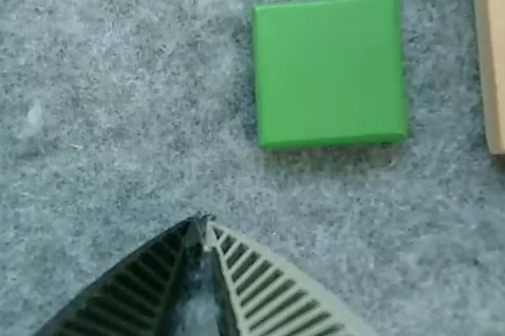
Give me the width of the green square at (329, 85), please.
0.034 metres.

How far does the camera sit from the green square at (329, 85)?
0.122 metres.

